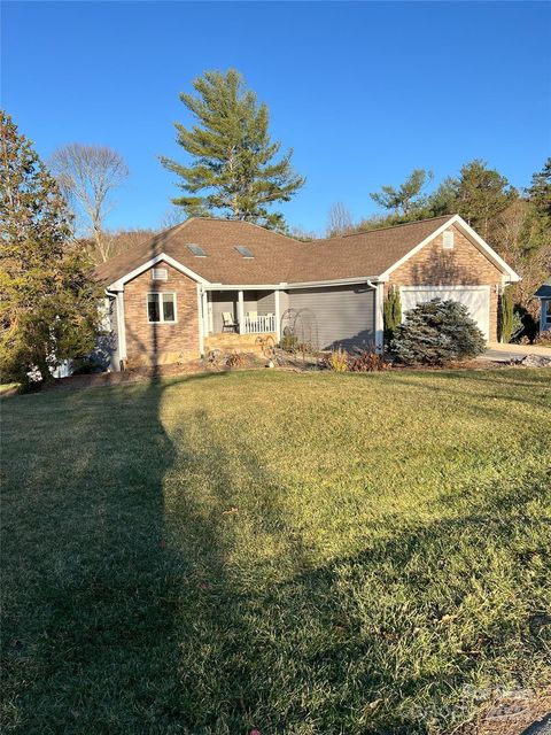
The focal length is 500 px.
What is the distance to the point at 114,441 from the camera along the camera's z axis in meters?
7.05

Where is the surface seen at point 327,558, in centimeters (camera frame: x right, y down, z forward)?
(37, 136, 360)

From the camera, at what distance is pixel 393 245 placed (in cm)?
1900

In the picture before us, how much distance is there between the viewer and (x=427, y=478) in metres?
5.07

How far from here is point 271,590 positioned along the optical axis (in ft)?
10.5

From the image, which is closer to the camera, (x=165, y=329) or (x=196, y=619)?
(x=196, y=619)

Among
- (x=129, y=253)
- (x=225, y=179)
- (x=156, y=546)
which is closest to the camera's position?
(x=156, y=546)

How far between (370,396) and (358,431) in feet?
7.66

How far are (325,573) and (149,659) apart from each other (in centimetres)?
126

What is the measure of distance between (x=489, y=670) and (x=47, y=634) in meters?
2.35

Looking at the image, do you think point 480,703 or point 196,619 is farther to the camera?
point 196,619

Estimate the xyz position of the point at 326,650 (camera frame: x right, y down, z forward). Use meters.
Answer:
(0.27, 1.47, 2.62)

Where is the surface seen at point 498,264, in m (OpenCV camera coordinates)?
(8.93, -4.11, 20.17)

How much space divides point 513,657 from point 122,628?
6.89 ft

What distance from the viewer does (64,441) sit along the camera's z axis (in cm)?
724

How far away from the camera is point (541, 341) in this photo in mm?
19891

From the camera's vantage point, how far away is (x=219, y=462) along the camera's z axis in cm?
596

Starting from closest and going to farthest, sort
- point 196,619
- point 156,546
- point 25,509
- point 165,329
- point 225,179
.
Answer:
point 196,619
point 156,546
point 25,509
point 165,329
point 225,179

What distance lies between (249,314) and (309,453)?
16254 millimetres

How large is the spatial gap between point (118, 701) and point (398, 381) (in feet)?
30.6

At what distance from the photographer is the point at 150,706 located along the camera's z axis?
7.48 feet

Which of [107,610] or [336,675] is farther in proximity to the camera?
[107,610]

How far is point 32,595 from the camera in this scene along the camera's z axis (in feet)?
10.6
